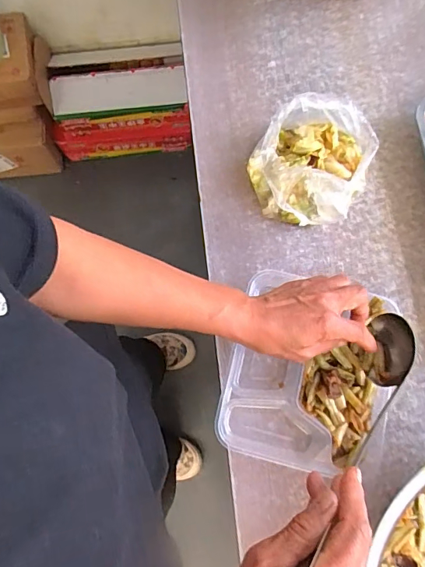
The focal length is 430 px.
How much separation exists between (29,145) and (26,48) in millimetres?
288

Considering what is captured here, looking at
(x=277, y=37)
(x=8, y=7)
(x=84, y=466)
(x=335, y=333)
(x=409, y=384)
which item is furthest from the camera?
(x=8, y=7)

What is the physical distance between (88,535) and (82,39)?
1411mm

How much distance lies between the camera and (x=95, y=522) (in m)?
0.197

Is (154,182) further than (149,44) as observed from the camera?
Yes

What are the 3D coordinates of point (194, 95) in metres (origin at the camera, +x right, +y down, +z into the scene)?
(-0.027, -0.277, 0.637)

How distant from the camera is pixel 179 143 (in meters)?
1.405

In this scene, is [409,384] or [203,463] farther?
[203,463]

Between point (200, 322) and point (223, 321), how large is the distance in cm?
2.1

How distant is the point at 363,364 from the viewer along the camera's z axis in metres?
0.489

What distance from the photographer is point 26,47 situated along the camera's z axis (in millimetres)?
1140

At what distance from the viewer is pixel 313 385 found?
49.6cm

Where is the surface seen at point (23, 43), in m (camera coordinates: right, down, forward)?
(-0.492, -0.626, 1.132)

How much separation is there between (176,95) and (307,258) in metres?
0.846

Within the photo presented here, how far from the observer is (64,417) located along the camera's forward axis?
207mm

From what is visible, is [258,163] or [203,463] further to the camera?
[203,463]

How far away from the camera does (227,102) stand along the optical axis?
623mm

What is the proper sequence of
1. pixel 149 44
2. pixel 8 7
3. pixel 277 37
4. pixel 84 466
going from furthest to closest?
pixel 149 44, pixel 8 7, pixel 277 37, pixel 84 466

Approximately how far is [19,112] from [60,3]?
0.311 m

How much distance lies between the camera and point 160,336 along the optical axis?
1.251 meters

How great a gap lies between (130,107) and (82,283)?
1.032 meters

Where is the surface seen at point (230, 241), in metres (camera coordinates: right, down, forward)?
(0.024, -0.055, 0.564)

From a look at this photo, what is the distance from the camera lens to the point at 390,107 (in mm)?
616
